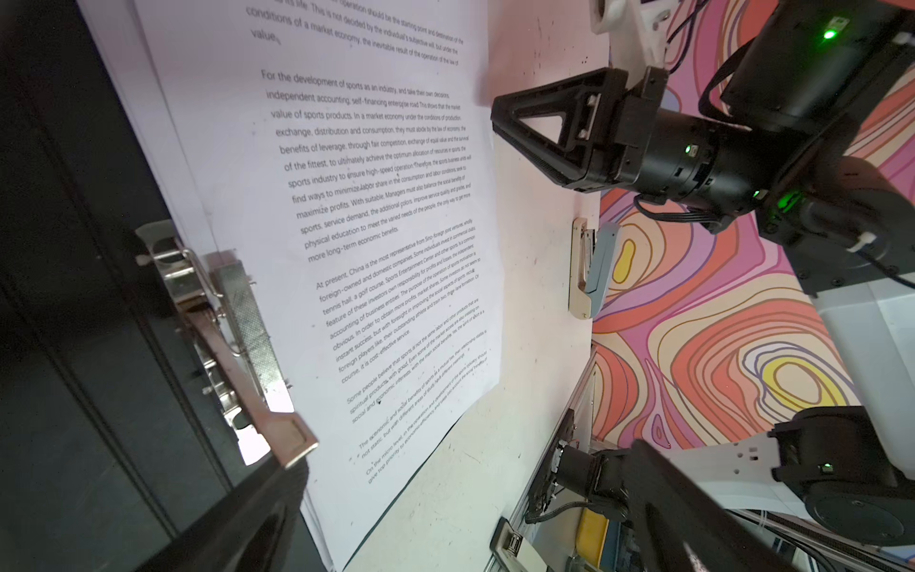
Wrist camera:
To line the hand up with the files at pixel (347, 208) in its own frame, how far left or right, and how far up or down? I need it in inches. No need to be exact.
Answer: 2 to the left; 2 up
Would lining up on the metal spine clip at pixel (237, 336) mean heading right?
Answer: Nope
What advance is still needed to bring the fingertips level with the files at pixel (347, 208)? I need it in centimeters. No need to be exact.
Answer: 10
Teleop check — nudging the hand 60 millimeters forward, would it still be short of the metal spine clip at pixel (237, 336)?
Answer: Nope
